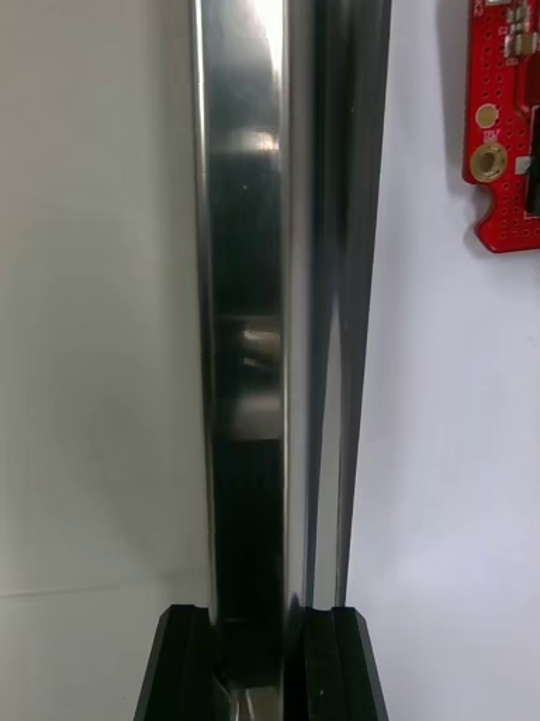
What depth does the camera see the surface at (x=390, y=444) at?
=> Approximately 4.1 inches
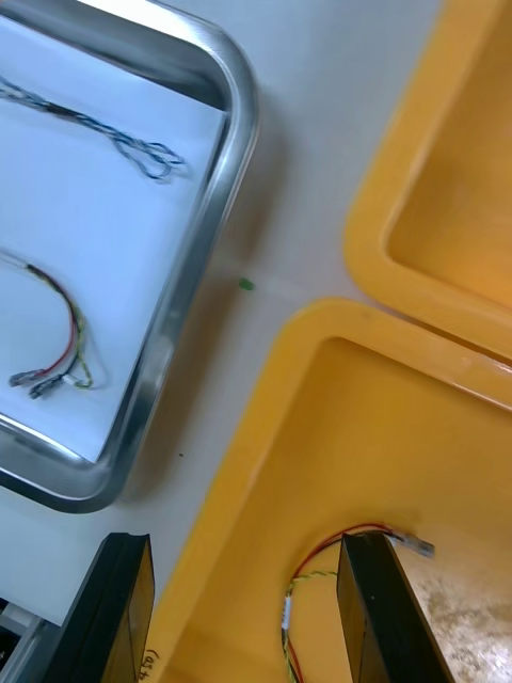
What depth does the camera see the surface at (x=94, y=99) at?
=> Approximately 8.4 inches
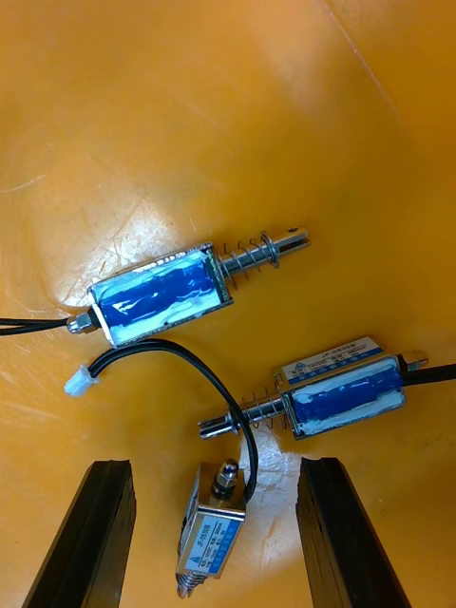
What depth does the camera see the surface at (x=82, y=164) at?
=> Approximately 3.7 inches
